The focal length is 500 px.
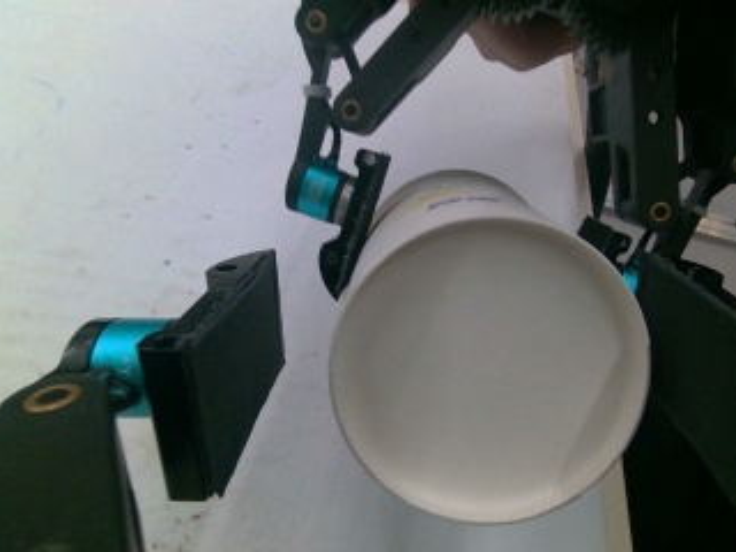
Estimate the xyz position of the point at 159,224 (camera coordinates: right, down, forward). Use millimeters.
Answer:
(-101, -25, 253)

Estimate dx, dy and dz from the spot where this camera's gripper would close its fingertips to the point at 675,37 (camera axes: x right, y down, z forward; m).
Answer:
(0.061, -0.070, 0.011)

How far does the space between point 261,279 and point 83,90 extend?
0.279 metres

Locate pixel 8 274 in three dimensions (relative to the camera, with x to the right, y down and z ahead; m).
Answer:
(-0.156, 0.000, 0.230)

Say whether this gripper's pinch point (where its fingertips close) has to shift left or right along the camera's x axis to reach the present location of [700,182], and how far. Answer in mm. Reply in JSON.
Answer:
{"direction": "right", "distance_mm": 69}

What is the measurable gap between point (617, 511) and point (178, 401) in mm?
177

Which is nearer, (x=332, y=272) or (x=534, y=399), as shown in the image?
(x=534, y=399)

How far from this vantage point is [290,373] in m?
0.208

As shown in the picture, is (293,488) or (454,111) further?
(454,111)

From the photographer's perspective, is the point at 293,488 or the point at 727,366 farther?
the point at 293,488

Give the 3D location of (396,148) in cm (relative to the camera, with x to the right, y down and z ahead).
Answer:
(1.8, -7.7, 30.0)

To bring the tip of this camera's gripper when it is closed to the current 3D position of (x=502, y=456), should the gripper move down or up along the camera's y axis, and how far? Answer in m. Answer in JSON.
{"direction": "down", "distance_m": 0.022}

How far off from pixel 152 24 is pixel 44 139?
0.133 meters

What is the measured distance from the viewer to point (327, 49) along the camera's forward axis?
4.97 inches

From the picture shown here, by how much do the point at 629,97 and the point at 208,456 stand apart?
4.76 inches

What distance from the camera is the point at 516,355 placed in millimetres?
76

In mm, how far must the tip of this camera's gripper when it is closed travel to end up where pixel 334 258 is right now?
42

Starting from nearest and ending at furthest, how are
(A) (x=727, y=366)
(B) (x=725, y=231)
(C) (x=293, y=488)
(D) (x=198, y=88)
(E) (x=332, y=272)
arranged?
(A) (x=727, y=366) < (E) (x=332, y=272) < (C) (x=293, y=488) < (D) (x=198, y=88) < (B) (x=725, y=231)

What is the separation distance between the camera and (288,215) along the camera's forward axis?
0.261 meters

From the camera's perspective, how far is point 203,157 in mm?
283

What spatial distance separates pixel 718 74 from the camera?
0.115 metres

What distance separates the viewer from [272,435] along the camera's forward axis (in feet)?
0.633

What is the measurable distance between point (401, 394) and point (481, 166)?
0.796 feet

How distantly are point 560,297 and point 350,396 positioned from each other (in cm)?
3.6

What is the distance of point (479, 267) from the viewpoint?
2.96 inches

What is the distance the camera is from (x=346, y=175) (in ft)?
0.448

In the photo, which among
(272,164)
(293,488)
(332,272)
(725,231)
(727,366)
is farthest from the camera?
(725,231)
